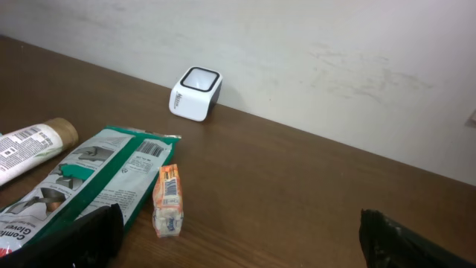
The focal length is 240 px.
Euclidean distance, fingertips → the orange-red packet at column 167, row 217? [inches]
7.4 inches

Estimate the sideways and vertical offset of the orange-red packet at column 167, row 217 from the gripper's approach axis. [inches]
2.9 inches left, 4.7 inches down

